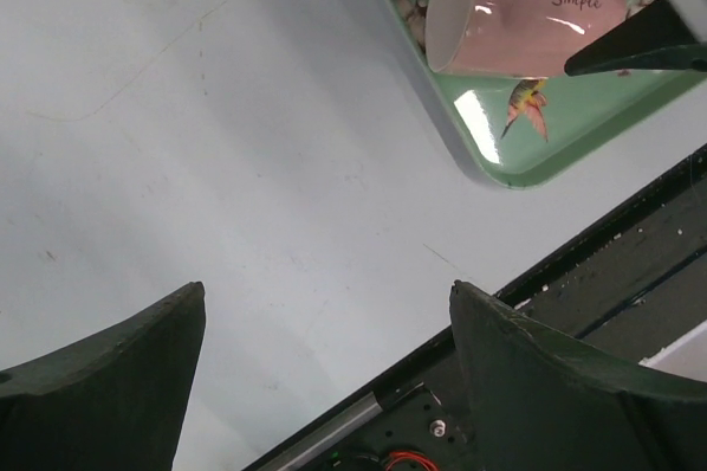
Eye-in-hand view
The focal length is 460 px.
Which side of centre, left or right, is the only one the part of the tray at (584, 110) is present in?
Right
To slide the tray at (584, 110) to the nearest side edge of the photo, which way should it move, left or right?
Right
